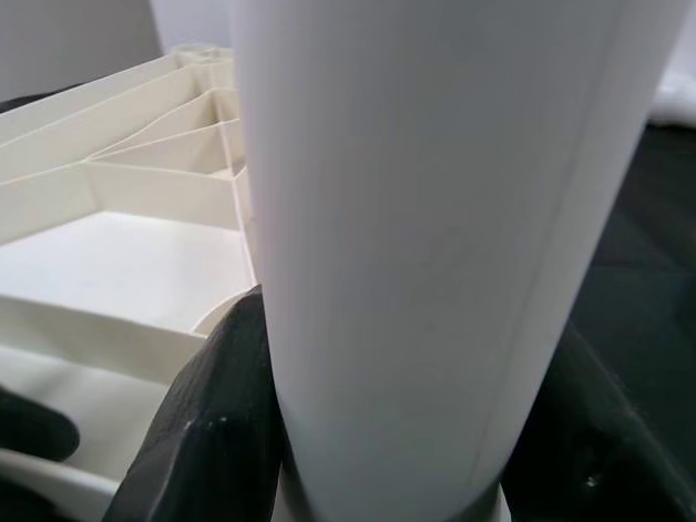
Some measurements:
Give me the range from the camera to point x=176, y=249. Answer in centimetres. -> Roughly 25.0 centimetres.
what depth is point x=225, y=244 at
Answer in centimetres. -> It's 25.3 centimetres away.
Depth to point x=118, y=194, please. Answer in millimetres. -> Its depth is about 271 millimetres.
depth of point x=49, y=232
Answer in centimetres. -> Around 26.5 centimetres.
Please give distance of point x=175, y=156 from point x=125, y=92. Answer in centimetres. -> It comes to 10.4 centimetres.
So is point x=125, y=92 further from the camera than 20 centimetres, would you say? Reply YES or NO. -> YES
